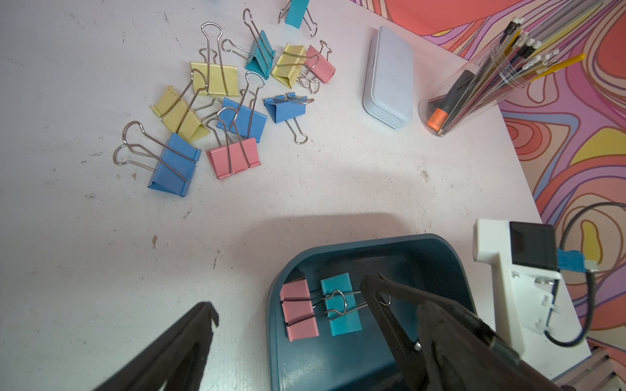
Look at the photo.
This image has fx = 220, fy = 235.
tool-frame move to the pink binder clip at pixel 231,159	left by 9.2 cm; up by 0.8 cm; forward by 17.2 cm
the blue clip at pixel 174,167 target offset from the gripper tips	left by 13.6 cm; up by 1.1 cm; forward by 13.9 cm
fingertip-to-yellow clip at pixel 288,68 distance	30.0 cm
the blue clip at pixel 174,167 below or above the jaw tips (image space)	above
